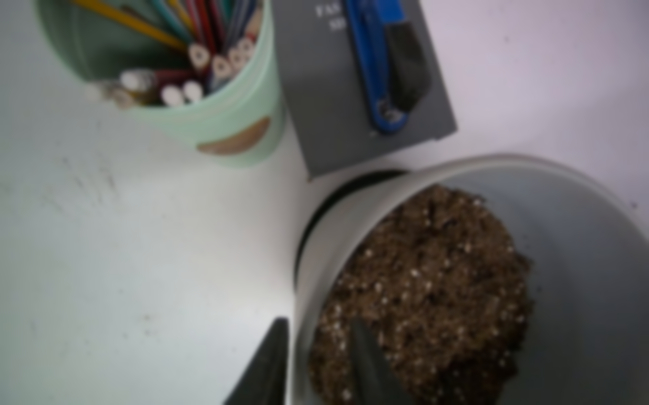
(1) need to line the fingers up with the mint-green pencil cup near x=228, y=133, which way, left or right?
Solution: Should be left.
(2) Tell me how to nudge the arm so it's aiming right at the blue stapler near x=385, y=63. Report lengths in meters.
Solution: Move 0.059 metres to the right and 0.099 metres up to align with the blue stapler near x=385, y=63.
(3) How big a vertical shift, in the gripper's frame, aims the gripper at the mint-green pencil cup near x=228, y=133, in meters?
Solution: Nudge it 0.057 metres up.
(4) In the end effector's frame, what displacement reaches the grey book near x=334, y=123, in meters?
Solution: It's 0.014 metres to the right, 0.049 metres up and 0.174 metres forward.
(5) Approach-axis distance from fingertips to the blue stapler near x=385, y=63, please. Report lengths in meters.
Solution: 0.172 metres.
